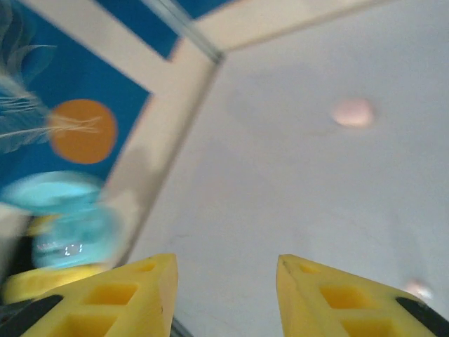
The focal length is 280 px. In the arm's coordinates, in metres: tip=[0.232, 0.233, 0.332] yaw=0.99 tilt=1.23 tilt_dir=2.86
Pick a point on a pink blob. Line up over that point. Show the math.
Pink blob: pixel (353, 111)
Spot straight below the gripper: below the image
Gap right in the image ≈ 0.027 m
Gap up in the image ≈ 0.306 m
Image right, in the arm's axes = (cos(yaw), sin(yaw)) = (cos(0.99), sin(0.99)) = (0.549, 0.836)
Image up, in the arm's axes = (-sin(yaw), cos(yaw)) = (-0.836, 0.549)
Move = gap right · image right + gap up · image up = 0.027 · (0.549, 0.836) + 0.306 · (-0.836, 0.549) = (-0.241, 0.191) m
Goal = tip + move = (0.232, 0.233) + (-0.241, 0.191) = (-0.009, 0.424) m
Length of the move = √((-0.241)² + 0.191²) = 0.308 m
Lined up to begin with (within 0.02 m)? 0.308 ≥ 0.02, so no
